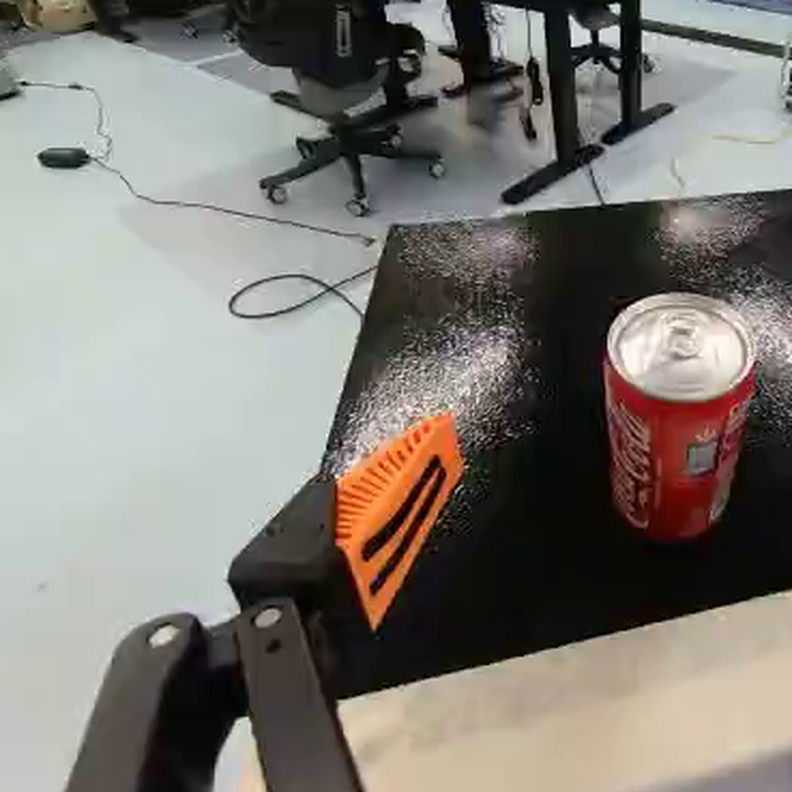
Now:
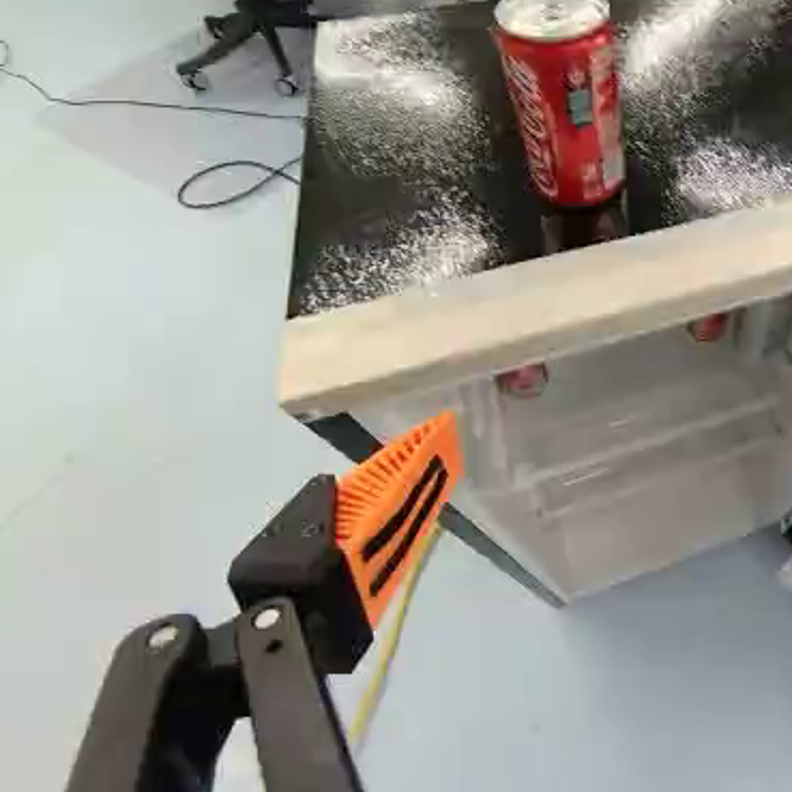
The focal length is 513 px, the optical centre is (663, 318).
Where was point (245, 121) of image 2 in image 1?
[312, 236]
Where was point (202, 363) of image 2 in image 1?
[205, 490]
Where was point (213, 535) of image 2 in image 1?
hidden
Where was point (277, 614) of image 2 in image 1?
on the gripper
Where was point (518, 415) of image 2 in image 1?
hidden
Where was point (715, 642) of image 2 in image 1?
out of view
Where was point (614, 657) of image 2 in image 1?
out of view
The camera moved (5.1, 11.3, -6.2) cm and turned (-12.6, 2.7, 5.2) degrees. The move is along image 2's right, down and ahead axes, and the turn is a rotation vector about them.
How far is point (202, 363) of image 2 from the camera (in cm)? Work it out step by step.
Same point in image 1: (205, 490)
Lens distortion: too large to triangulate
Estimated depth: about 112.4 cm
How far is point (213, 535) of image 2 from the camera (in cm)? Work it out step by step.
Same point in image 1: hidden, so can't triangulate
Estimated depth: about 91.6 cm
